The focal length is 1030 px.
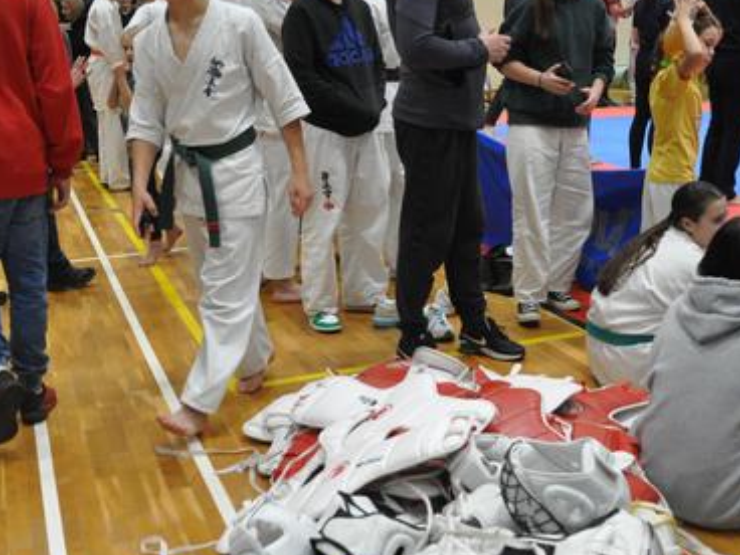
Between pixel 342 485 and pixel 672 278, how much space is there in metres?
1.55

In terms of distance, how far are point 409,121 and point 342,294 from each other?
4.64 ft

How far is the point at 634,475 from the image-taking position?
9.15 feet

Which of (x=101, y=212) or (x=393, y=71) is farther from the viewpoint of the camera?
(x=101, y=212)

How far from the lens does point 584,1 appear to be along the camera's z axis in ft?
14.9

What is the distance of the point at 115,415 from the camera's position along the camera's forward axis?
3910 millimetres

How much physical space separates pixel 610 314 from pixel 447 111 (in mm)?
960

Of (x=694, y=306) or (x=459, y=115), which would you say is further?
(x=459, y=115)

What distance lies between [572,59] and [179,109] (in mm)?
1839

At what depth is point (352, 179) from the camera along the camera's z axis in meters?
4.81

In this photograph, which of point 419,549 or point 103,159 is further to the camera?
point 103,159

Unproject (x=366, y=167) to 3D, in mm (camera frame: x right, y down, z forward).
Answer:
(-11, -503, 4775)

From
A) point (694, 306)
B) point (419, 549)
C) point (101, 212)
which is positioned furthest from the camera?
point (101, 212)

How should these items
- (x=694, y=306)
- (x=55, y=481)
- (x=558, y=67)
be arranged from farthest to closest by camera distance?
(x=558, y=67), (x=55, y=481), (x=694, y=306)

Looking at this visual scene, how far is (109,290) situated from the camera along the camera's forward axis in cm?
569

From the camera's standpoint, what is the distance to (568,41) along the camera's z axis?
445cm

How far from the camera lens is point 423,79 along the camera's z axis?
3.85 metres

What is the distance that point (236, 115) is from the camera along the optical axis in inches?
138

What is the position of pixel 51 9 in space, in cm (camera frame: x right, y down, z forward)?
(-98, -83, 331)

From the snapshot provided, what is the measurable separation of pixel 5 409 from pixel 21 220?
2.11ft

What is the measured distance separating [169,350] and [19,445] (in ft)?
3.51

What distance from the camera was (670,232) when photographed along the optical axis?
3.69m

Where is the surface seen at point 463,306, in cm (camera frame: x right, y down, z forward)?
(39, 12, 424)
